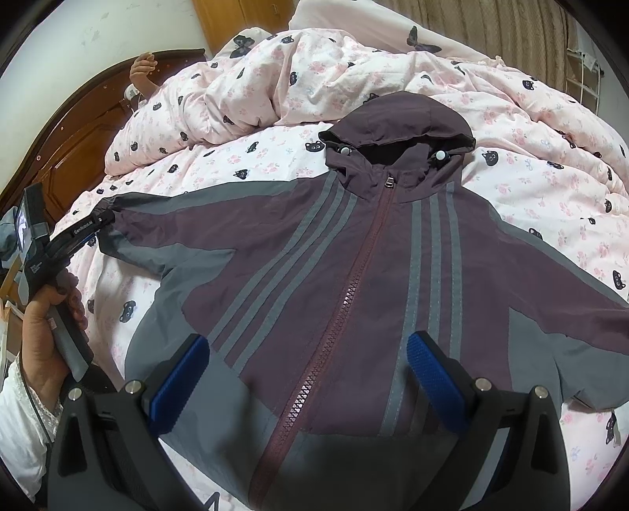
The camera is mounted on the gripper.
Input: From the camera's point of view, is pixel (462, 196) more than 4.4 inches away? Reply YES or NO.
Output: YES
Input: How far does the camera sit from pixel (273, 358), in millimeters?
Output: about 159 millimeters
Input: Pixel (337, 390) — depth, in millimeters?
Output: about 136 millimeters
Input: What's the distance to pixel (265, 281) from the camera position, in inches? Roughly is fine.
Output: about 8 inches
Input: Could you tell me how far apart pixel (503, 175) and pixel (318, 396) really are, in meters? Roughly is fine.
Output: about 0.34 meters
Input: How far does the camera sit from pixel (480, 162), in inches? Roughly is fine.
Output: about 10 inches
